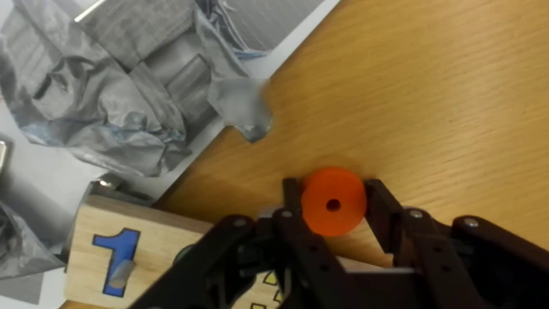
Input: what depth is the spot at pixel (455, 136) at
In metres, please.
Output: 0.163 m.
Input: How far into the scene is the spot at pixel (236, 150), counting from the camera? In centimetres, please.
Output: 16.2 cm.
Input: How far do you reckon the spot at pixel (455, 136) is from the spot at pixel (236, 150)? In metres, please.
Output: 0.113 m.
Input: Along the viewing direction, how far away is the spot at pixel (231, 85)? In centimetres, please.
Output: 12.8 cm.
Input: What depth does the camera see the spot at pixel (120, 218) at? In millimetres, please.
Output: 144 mm.
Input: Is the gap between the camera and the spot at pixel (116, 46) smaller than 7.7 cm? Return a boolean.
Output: False
